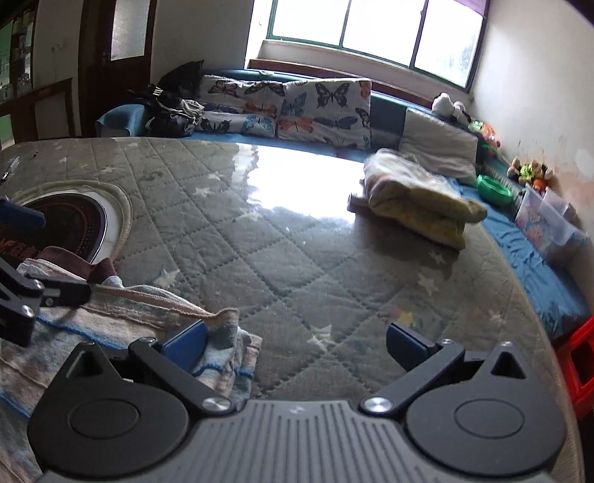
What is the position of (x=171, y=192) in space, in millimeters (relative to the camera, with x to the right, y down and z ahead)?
(-150, -78, 302)

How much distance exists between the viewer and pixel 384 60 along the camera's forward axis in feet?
6.521

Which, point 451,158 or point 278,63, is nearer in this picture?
point 451,158

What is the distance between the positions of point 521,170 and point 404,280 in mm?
1816

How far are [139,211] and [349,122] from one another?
1.606 metres

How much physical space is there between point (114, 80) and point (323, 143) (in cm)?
202.0

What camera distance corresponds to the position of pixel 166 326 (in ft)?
0.461

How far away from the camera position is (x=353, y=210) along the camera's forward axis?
1.087 feet

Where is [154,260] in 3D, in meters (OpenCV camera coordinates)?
(-0.122, 0.003, 0.217)

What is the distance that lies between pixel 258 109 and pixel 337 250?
159.2cm

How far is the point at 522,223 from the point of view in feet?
3.814

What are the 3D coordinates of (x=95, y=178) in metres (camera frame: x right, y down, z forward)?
(-0.290, -0.114, 0.308)

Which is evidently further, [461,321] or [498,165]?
[498,165]

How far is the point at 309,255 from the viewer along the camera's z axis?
0.831ft

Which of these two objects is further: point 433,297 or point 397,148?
point 397,148

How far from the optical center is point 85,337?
0.119m

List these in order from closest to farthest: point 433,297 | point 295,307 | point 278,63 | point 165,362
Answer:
1. point 165,362
2. point 295,307
3. point 433,297
4. point 278,63

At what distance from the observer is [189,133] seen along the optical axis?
135.6 cm

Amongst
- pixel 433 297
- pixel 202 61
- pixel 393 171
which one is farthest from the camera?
pixel 202 61

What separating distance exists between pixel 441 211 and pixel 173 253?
297 mm

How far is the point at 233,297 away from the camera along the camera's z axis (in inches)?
7.93

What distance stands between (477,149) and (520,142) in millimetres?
374

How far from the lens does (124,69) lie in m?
1.635
